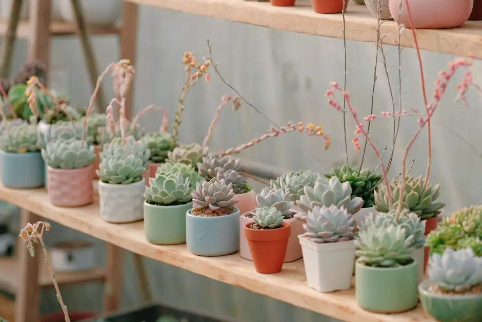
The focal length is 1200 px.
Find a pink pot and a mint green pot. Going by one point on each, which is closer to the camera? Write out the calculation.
Pink pot: at (291, 241), depth ≈ 174.0 cm
Mint green pot: at (386, 288), depth ≈ 153.7 cm
Comparison: 153.7 < 174.0
Closer: mint green pot
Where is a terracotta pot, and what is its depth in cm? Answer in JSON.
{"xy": [268, 247], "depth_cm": 168.0}
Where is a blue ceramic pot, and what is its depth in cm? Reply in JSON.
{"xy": [213, 234], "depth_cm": 175.9}
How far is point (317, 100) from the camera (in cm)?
263.4
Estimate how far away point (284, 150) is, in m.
2.762
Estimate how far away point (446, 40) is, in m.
1.550
